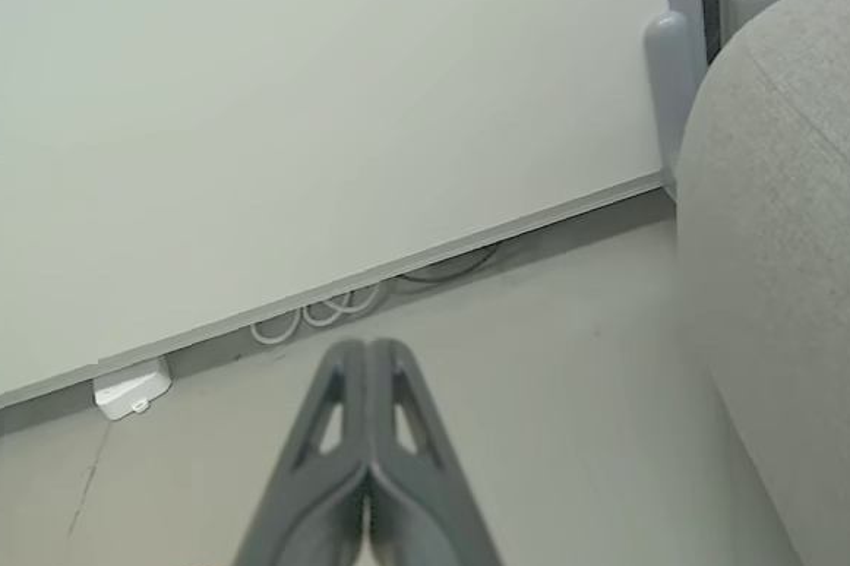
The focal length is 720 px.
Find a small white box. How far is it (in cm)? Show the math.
Position in the image: (135, 385)
Endpoints: (95, 402), (170, 377)
Size in pixels = sqrt((170 - 95)^2 + (402 - 377)^2) = 79 px
Real size ≈ 9.8 cm
Depth = focal length * real size / size in pixels = 720 * 9.8 / 79 = 89.3 cm
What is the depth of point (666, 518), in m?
0.56
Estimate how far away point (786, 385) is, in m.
0.33
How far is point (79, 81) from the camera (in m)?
0.65
